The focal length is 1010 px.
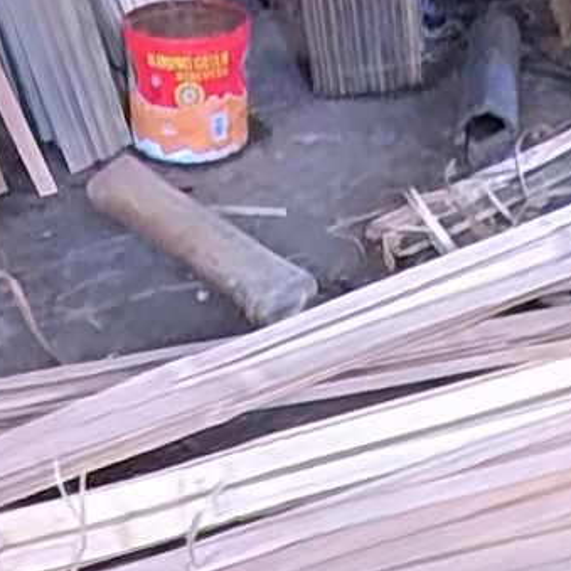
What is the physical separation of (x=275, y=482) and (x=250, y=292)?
22.2 centimetres

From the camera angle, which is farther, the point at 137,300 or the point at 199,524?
the point at 137,300

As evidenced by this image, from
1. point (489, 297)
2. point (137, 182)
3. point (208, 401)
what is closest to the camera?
point (208, 401)

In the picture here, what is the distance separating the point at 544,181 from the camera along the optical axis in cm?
125.3

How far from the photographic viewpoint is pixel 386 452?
817 mm

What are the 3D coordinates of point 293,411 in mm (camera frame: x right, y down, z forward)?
(7, 106, 844)

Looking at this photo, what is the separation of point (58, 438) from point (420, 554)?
11.33 inches

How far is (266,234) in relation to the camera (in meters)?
1.133

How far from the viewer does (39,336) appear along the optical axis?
3.134 feet

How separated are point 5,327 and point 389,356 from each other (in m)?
0.373

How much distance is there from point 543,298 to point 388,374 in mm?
196

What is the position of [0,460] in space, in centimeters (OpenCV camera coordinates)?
(-21.2, 13.0, 73.8)

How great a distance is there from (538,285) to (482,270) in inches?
2.27

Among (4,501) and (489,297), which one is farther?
(489,297)

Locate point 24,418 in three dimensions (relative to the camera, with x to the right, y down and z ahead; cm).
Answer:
(-20.8, 10.6, 79.6)

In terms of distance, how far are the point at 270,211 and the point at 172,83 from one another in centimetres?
20.1

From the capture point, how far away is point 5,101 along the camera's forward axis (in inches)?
55.44

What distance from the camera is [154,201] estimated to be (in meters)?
1.122

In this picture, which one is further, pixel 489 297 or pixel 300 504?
pixel 489 297

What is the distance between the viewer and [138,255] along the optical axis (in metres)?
1.078

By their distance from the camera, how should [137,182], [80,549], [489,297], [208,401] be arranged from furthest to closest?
[137,182] > [489,297] > [208,401] > [80,549]

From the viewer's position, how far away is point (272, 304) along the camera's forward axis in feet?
3.117

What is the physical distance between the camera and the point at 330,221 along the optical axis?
1.152 metres
